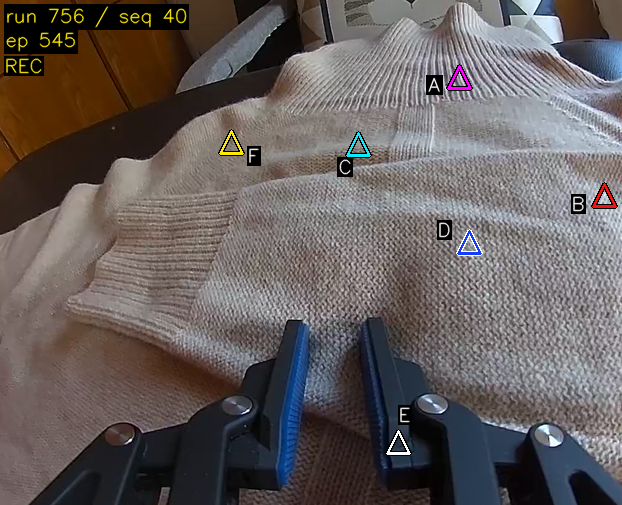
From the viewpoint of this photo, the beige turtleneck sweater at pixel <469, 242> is 118 mm away.
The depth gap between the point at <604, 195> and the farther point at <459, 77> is 94 mm.
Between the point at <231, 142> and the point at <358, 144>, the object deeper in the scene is the point at <231, 142>.
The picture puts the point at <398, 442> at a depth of 72 mm.
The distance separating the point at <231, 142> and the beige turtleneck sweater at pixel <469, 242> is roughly 177 mm.
